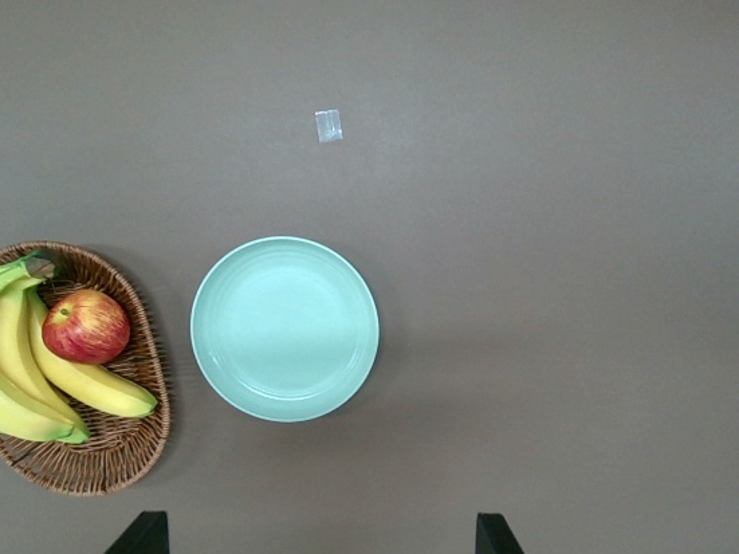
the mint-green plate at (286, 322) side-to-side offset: left: 0.067 meters
